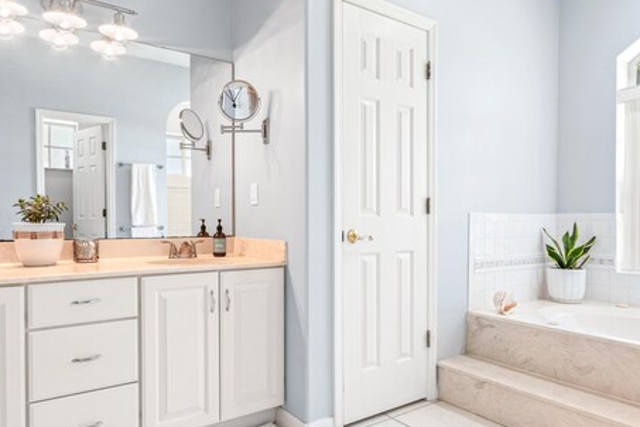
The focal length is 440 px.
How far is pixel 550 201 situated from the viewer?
3484mm

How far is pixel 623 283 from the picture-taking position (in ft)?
10.5

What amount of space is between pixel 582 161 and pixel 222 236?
8.93ft

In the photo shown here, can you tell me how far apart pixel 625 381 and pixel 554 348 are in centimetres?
33

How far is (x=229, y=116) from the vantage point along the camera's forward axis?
2.40 metres

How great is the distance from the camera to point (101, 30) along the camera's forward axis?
2237 mm

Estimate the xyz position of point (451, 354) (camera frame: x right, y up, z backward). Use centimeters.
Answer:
(81, -86, -282)

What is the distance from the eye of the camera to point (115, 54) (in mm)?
2293

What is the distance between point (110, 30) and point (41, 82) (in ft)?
1.46

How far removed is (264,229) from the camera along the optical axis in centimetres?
241

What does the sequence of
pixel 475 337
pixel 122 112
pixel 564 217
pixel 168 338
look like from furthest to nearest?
pixel 564 217 > pixel 475 337 > pixel 122 112 > pixel 168 338

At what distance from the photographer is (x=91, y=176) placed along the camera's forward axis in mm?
2229

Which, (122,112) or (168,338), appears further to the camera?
(122,112)

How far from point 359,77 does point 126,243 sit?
1.54 m

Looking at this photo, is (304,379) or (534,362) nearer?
(304,379)

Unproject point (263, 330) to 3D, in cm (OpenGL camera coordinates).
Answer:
(-29, -58, -223)

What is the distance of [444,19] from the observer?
106 inches

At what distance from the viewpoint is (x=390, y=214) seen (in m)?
2.44

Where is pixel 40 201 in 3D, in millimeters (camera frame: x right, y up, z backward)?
(-1352, 60, -2078)

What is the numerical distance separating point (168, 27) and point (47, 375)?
1.84 m

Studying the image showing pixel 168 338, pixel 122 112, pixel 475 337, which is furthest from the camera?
pixel 475 337

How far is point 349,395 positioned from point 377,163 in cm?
121
